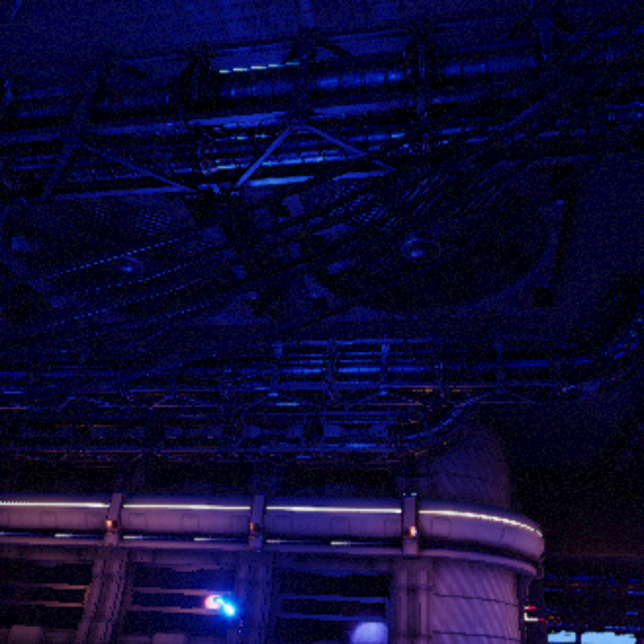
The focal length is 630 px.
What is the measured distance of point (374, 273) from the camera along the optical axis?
13.5m

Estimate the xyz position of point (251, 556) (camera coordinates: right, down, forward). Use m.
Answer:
(-2.19, 7.50, 20.30)

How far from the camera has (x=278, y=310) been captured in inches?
575

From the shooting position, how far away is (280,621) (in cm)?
1963

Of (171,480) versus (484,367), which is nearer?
(484,367)

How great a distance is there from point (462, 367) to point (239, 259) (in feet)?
35.3

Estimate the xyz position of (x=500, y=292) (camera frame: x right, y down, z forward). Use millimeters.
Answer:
(3766, -620, 12930)

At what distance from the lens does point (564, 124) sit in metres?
6.20

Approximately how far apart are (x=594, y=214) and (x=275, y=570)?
1467 cm

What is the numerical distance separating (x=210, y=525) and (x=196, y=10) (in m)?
15.9

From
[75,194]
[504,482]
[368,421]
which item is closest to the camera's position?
[75,194]

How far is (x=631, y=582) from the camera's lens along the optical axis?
91.2ft

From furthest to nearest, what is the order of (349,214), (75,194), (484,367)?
(484,367) > (75,194) > (349,214)

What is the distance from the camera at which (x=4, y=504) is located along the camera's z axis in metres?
22.3

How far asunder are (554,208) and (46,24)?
8.39 metres

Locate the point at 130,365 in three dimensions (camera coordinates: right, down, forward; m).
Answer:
(-4.77, 1.07, 16.08)

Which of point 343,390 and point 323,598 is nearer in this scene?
point 343,390

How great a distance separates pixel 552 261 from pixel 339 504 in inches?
446

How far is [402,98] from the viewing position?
20.0 feet

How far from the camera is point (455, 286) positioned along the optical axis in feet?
43.4

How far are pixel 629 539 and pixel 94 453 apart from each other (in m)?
20.9

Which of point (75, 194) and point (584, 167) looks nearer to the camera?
point (584, 167)

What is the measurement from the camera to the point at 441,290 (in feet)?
44.9
